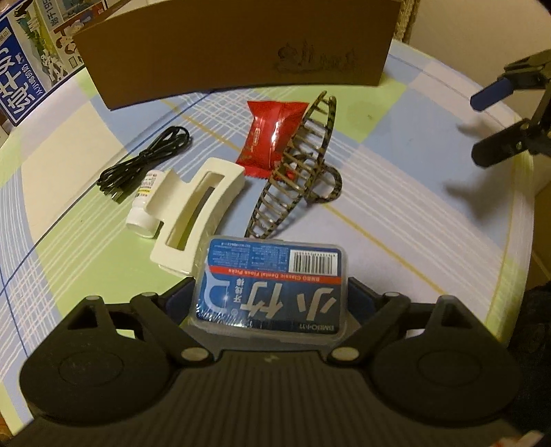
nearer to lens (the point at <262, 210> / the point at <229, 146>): The point at <262, 210>
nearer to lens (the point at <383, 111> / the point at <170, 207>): The point at <170, 207>
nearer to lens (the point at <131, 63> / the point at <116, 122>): The point at <131, 63>
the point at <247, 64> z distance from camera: 228 mm
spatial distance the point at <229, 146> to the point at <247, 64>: 100 mm
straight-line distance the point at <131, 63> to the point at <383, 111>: 280 mm
